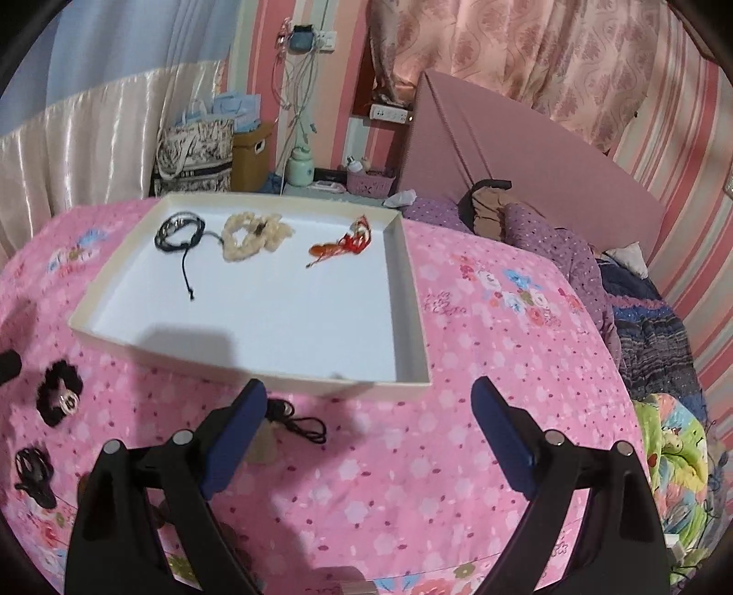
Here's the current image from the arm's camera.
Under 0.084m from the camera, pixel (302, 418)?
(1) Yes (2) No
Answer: (2)
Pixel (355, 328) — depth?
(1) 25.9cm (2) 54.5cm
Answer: (1)
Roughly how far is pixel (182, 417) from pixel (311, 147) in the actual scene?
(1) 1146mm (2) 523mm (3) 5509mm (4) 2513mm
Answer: (1)
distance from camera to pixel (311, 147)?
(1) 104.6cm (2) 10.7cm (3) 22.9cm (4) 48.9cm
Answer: (1)
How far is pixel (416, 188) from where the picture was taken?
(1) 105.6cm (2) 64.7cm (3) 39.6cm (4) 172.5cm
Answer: (1)
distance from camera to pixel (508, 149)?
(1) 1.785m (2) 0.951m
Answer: (2)
